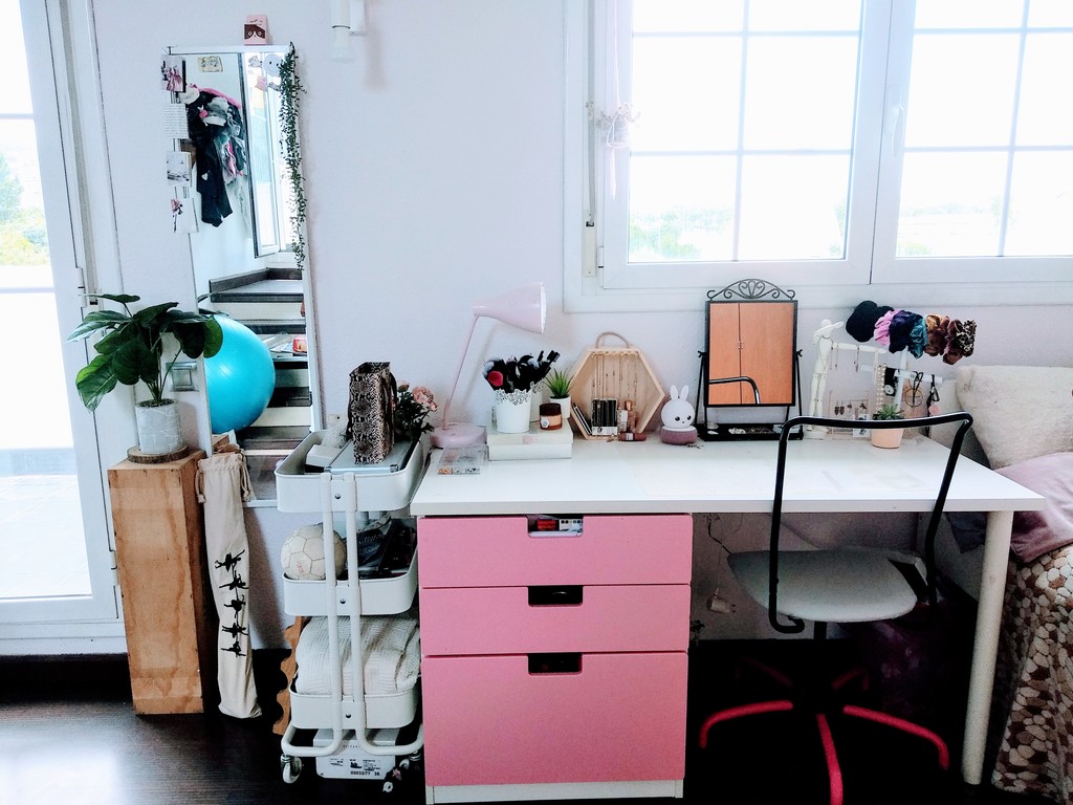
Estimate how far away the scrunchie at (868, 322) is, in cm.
228.0
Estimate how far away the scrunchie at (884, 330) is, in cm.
226.9
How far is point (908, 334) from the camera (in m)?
2.200
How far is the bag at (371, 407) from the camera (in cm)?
203.8
